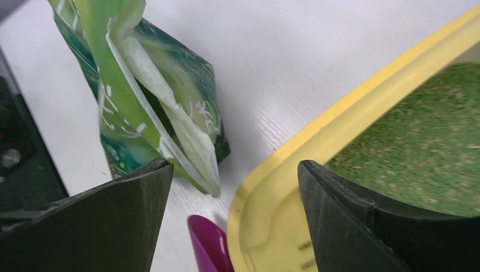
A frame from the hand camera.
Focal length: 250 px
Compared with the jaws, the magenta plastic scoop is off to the left.
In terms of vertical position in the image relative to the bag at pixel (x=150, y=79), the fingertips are further down.
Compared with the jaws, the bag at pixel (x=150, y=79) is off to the left.
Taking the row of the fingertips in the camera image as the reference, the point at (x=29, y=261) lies below it.
